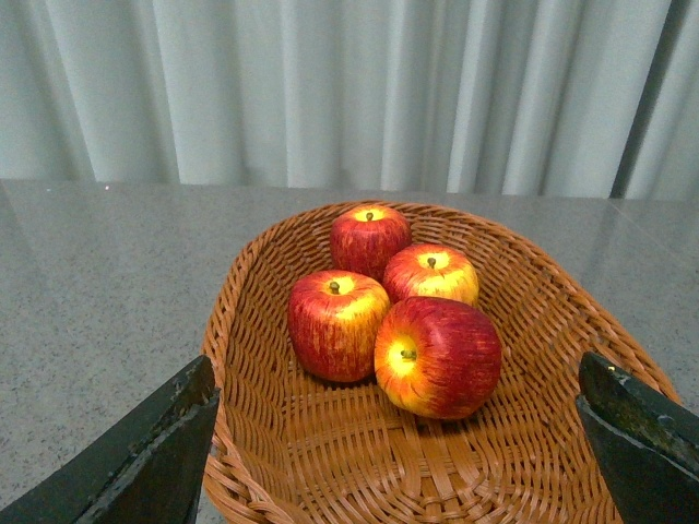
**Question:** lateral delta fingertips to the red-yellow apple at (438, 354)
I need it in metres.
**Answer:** 0.037 m right

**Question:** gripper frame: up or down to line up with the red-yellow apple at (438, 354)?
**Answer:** down

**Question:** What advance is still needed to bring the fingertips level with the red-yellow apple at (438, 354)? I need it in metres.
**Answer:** 0.093 m

